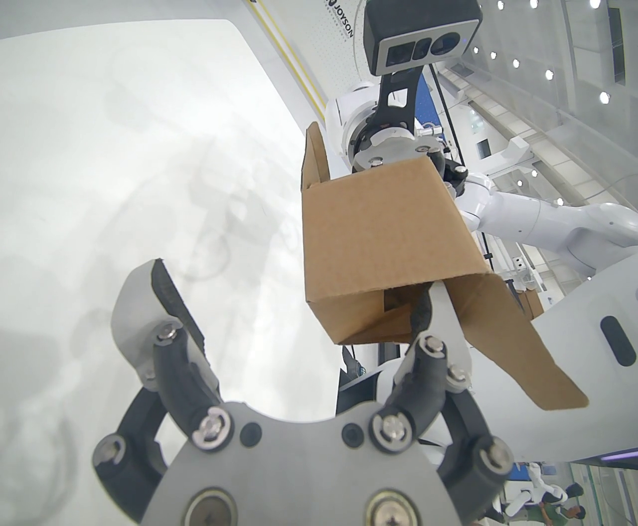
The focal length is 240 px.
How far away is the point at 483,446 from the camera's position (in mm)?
61

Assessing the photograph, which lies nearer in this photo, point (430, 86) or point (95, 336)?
point (95, 336)

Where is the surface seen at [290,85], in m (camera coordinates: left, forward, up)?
(0.136, 2.269, 1.771)

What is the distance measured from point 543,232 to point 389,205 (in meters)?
0.530

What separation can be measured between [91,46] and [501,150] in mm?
6627

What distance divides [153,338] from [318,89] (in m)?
3.131

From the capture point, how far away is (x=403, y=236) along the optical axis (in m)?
0.109

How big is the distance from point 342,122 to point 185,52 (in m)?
0.284

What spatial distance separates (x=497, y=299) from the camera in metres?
0.099

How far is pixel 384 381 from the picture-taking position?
602 millimetres

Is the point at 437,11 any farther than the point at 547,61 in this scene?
No

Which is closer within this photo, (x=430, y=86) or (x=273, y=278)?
(x=273, y=278)

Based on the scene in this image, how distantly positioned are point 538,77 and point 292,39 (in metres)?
4.817

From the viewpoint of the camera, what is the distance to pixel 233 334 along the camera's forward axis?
0.915ft

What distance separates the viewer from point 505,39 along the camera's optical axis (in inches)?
159.25

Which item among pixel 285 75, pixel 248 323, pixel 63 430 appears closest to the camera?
pixel 63 430

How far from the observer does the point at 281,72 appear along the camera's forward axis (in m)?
2.196

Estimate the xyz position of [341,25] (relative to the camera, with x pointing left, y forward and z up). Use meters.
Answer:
(-0.339, 2.081, 2.245)

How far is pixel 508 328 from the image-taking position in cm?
10.2

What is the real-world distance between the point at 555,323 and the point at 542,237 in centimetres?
19.0

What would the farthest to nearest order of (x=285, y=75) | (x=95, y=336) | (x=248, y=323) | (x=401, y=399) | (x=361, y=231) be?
(x=285, y=75), (x=248, y=323), (x=95, y=336), (x=361, y=231), (x=401, y=399)

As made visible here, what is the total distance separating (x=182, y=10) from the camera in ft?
4.218

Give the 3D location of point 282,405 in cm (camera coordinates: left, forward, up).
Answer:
(2.9, 31.1, -18.3)
